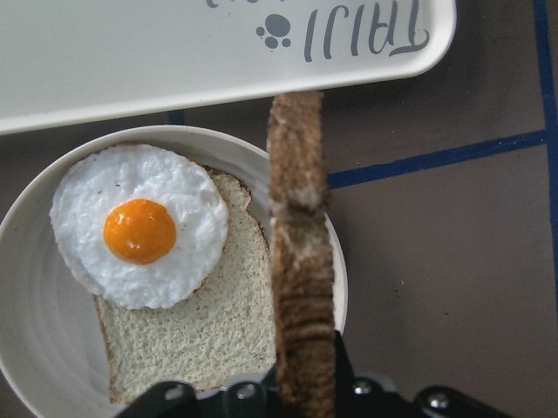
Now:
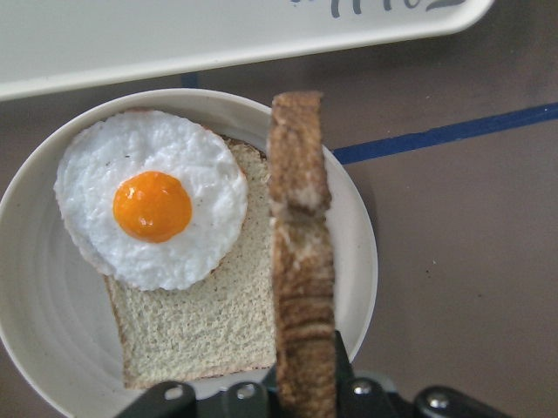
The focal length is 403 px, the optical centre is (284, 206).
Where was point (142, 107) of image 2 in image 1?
[132, 141]
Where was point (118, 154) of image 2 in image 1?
[109, 183]
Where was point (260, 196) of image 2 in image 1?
[239, 221]
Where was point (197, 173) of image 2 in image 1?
[181, 201]
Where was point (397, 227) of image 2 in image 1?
[367, 250]
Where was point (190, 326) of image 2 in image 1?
[173, 343]
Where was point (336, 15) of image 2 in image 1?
[309, 59]
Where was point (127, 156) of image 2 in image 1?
[118, 185]
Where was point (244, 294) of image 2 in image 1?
[224, 313]
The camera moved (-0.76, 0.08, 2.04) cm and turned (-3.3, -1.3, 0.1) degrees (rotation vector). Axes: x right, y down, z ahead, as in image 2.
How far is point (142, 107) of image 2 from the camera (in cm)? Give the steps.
Match in image 1: (132, 141)
Lens distortion: small
Without the rotation = (132, 141) rotated by (3.3, 1.3, -0.1) degrees = (141, 118)
Disparity in y = 118 − 107 = 11 px
Pixels from centre = 118 − 206 = -88 px
Depth = (focal length × move down − pixels from centre × move ahead) / disparity = (403 × 0.08 − (-88) × 2.04) / 11 = (32.24 − (-179.52)) / 11 = 211.76 / 11 = 19.3 cm
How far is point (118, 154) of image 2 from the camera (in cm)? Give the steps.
Match in image 1: (109, 183)
Lens distortion: small
Without the rotation = (109, 183) rotated by (3.3, 1.3, -0.1) degrees = (119, 160)
Disparity in y = 160 − 154 = 6 px, too small to triangulate
Depth by eye ≈ 19.2 cm
